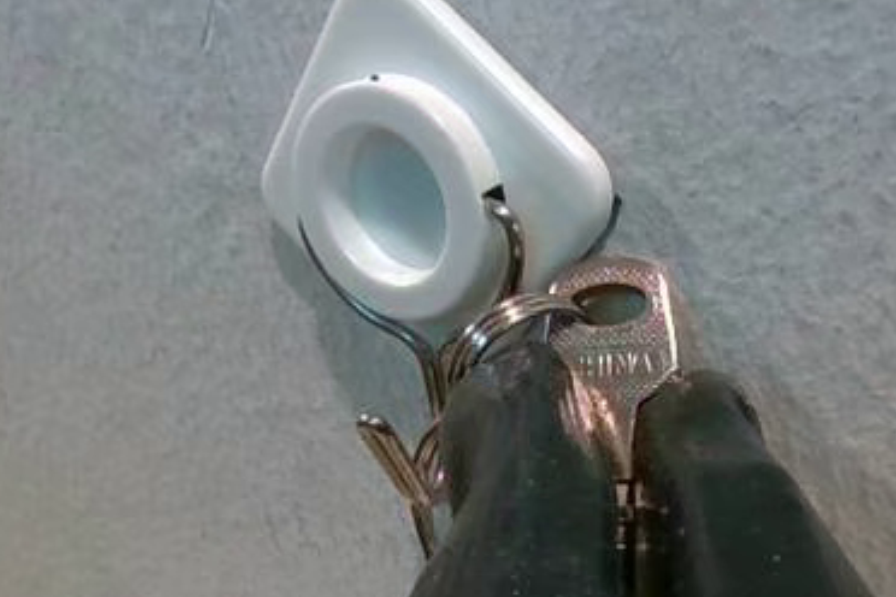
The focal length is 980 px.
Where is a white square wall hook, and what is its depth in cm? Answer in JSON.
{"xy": [413, 119], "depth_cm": 11.6}
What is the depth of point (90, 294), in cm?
18.2
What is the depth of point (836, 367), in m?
0.109
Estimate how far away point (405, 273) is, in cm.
12.7
